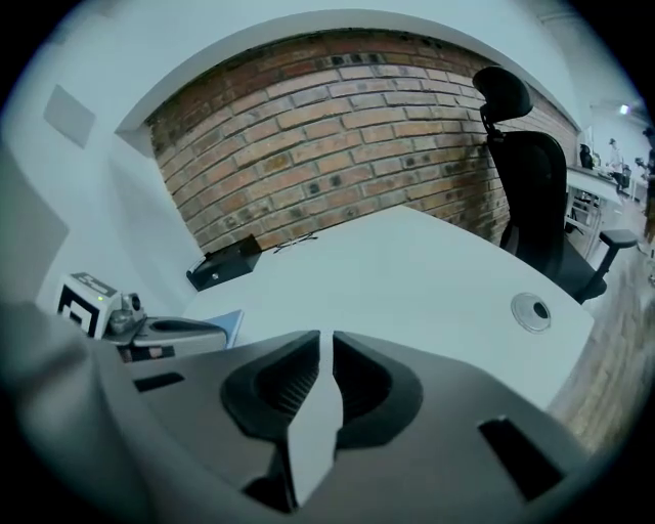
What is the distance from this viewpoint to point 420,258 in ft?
0.866

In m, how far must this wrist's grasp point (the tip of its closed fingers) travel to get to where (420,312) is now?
0.151

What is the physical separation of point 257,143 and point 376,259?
1.617 ft

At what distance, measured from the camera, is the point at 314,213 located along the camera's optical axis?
0.527 metres

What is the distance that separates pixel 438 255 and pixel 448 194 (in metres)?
0.506

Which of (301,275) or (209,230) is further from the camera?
(209,230)

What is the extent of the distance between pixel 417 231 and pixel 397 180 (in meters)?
0.272

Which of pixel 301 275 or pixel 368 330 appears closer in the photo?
pixel 368 330

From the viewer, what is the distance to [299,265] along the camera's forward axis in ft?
1.261

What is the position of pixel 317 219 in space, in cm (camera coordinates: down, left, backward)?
(-13.6, 3.1, -53.8)

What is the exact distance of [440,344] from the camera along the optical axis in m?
0.136

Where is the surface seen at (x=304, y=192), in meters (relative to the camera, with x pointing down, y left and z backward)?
(-0.217, 0.073, -0.491)

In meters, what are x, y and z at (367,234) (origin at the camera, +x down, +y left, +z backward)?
(-0.062, -0.113, -0.410)

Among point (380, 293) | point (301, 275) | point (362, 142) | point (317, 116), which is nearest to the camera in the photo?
point (380, 293)

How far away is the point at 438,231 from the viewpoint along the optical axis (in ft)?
1.033

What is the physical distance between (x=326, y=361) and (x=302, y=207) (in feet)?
1.524

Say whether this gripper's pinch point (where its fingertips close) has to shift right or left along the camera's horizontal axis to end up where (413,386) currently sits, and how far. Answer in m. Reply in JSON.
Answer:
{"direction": "right", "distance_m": 0.038}

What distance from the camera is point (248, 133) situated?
380 millimetres

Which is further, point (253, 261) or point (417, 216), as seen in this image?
point (253, 261)

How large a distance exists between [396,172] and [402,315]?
512 millimetres

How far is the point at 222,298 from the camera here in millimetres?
367

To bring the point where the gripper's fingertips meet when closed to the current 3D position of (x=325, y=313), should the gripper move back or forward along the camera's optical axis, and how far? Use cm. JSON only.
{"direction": "forward", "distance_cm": 12.5}

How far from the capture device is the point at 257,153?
1.356 feet

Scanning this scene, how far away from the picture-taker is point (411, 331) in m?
0.164

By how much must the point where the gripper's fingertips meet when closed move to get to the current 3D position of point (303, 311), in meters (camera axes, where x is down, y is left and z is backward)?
(0.037, 0.032, -0.143)

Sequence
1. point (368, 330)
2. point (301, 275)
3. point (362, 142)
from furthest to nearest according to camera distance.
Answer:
point (362, 142)
point (301, 275)
point (368, 330)

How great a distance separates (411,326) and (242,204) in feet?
1.875
